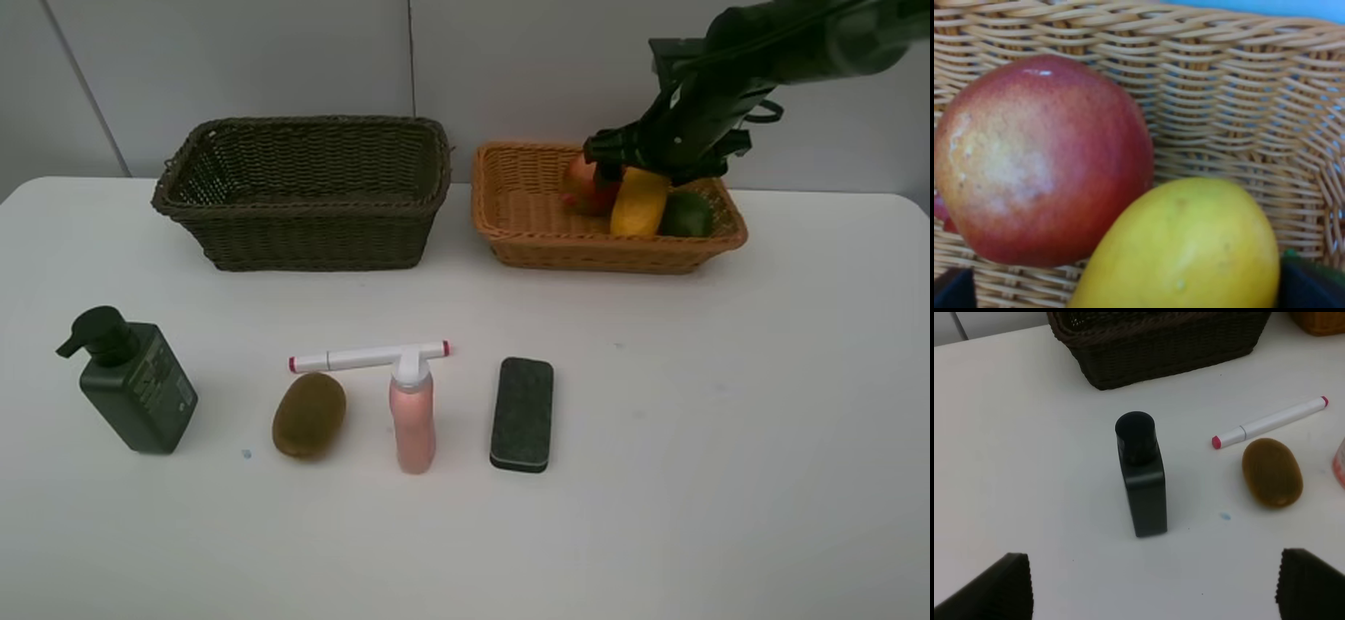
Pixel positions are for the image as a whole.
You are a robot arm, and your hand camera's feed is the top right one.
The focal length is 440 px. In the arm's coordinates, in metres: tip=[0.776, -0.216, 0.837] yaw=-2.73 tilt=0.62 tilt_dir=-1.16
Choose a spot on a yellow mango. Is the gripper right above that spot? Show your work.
Yellow mango: pixel (1178, 267)
Going straight down, the gripper lands at: (1124, 284)
Offset right in the picture ≈ 0.011 m
Offset up in the picture ≈ 0.004 m
Picture right, in the arm's axes = (cos(yaw), sin(yaw)) = (cos(-2.73), sin(-2.73)) = (-0.916, -0.400)
Picture up, in the arm's axes = (-sin(yaw), cos(yaw)) = (0.400, -0.916)
Move = offset right · picture right + offset up · picture up = 0.011 · (-0.916, -0.400) + 0.004 · (0.400, -0.916) = (-0.008, -0.008) m
New position = tip + move = (0.776, -0.216) + (-0.008, -0.008) = (0.768, -0.224) m
Length of the move = √((-0.008)² + (-0.008)²) = 0.011 m
Lined up (within 0.02 m)? 0.011 < 0.02, so yes
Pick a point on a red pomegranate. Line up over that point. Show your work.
Red pomegranate: pixel (1038, 159)
Going straight down, the gripper lands at: (1124, 284)
Offset right in the picture ≈ -0.027 m
Offset up in the picture ≈ 0.037 m
Picture right, in the arm's axes = (cos(yaw), sin(yaw)) = (cos(-2.73), sin(-2.73)) = (-0.916, -0.400)
Picture up, in the arm's axes = (-sin(yaw), cos(yaw)) = (0.400, -0.916)
Move = offset right · picture right + offset up · picture up = -0.027 · (-0.916, -0.400) + 0.037 · (0.400, -0.916) = (0.040, -0.023) m
New position = tip + move = (0.776, -0.216) + (0.040, -0.023) = (0.816, -0.239) m
Length of the move = √(0.040² + (-0.023)²) = 0.046 m
Lined up already (within 0.02 m)? 0.046 ≥ 0.02, so no
